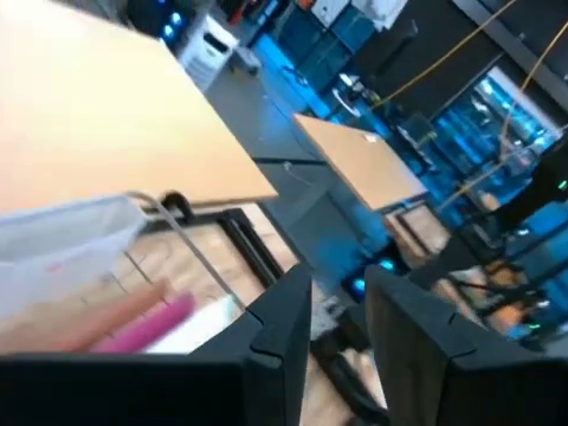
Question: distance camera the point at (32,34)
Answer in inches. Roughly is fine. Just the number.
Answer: 36

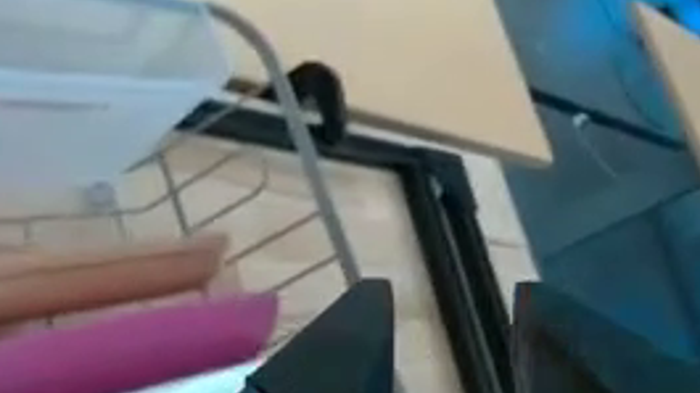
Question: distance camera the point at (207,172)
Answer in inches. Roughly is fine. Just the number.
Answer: 24

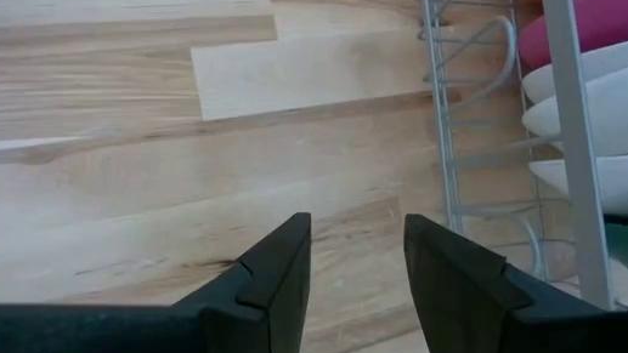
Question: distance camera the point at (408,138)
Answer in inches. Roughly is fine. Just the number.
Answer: 10

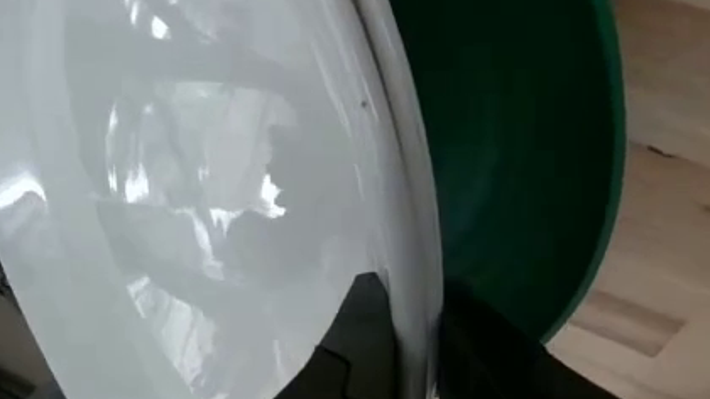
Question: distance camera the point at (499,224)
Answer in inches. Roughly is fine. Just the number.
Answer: 8

